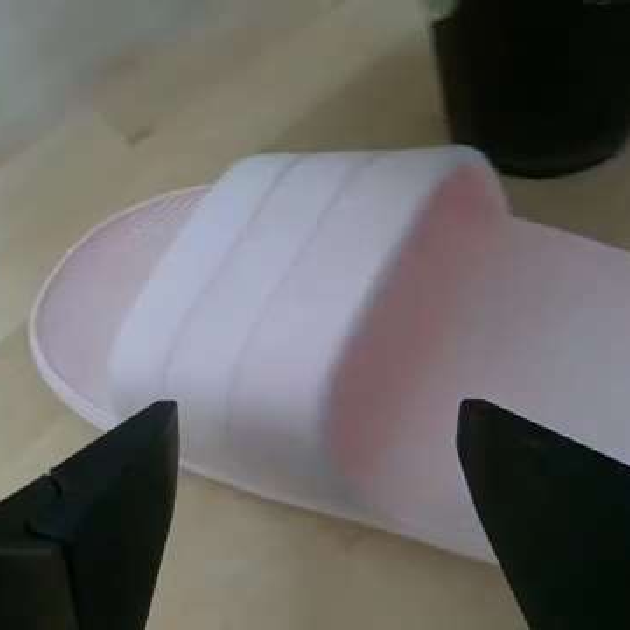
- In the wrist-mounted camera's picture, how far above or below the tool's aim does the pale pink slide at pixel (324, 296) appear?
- 2.0 centimetres up.
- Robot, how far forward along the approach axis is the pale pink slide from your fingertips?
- 1.5 centimetres.
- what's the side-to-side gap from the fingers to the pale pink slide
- 0.2 centimetres to the right.
